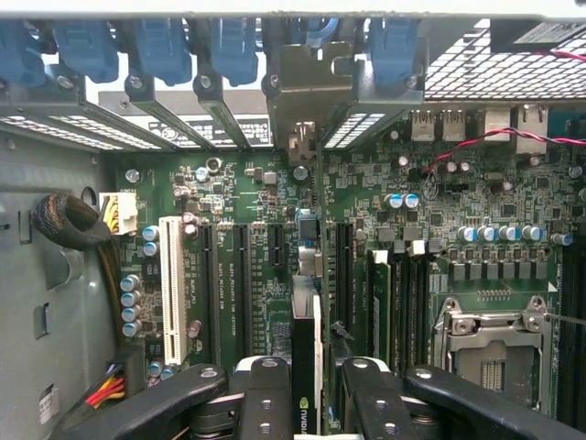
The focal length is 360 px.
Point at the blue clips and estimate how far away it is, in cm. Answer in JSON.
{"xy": [234, 45], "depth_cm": 9.1}
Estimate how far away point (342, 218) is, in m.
0.219
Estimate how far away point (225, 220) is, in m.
0.218
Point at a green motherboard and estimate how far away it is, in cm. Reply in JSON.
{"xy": [265, 197], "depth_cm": 21.8}
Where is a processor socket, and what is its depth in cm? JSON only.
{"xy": [495, 353], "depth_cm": 22.5}
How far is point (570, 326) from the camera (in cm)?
22.7
